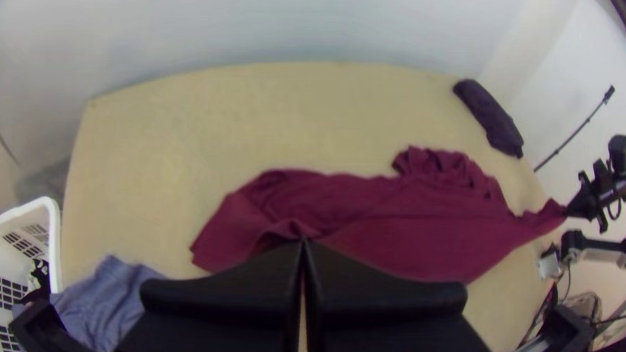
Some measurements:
Relative to the camera, the spot at pixel x=436, y=19 is deeper than the spot at pixel x=289, y=105 by 13.6 centimeters.
Relative to the camera, the spot at pixel x=495, y=116 is deeper than the spot at pixel x=194, y=208 by 28.9 centimeters.
Relative to the camera, the spot at pixel x=499, y=161 is deeper than the spot at pixel x=501, y=213 by 14.9 centimeters.
From the viewpoint of this photo, the spot at pixel x=387, y=226 is 31.4 centimeters away.
The actual distance between the spot at pixel x=499, y=161 and the spot at pixel x=436, y=19 is close to 46.8 centimeters.
